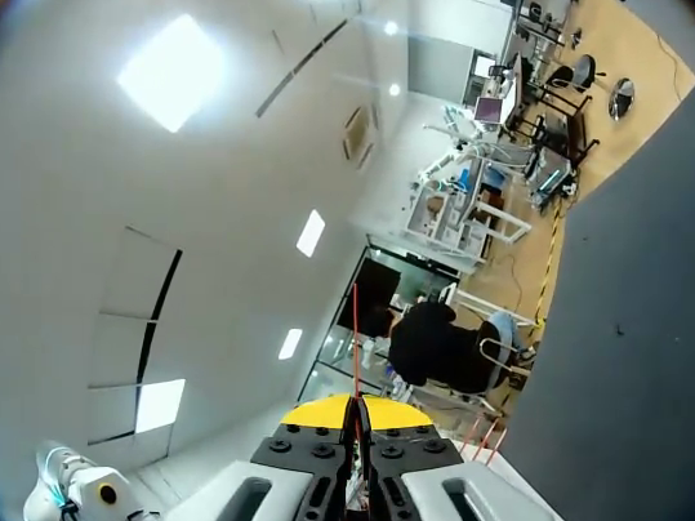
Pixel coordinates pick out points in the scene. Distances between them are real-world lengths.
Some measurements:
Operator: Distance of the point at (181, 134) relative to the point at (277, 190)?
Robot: 139 cm.
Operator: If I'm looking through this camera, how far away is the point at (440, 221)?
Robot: 447 cm.
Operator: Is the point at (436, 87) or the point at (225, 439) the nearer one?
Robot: The point at (225, 439).
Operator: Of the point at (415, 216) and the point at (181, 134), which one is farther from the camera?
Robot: The point at (415, 216).
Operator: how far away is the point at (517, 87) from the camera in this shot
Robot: 139 cm.
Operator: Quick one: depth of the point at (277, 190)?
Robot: 275 cm.
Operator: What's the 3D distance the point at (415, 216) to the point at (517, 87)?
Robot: 332 cm.
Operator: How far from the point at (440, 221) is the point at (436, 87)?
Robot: 301 cm.
